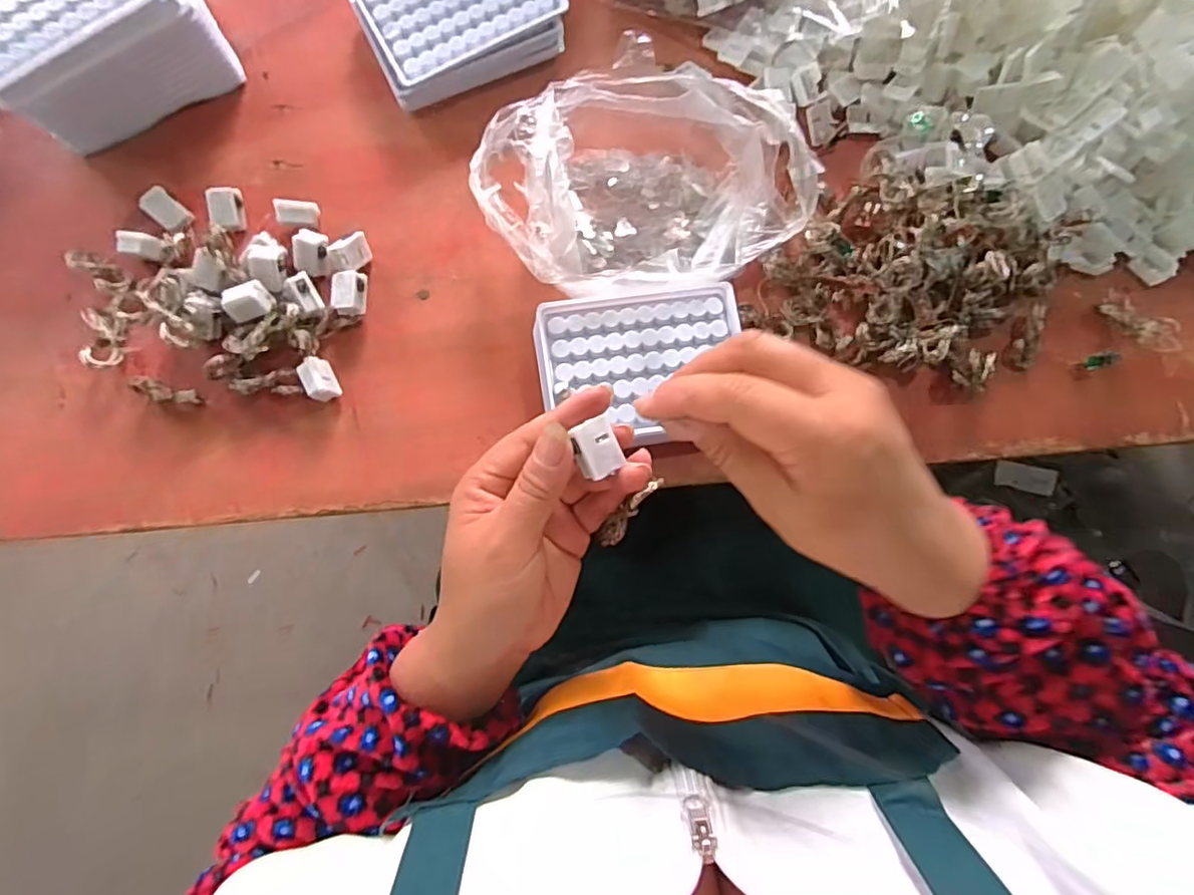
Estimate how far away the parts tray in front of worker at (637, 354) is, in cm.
39.7
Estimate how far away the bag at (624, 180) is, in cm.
40.8
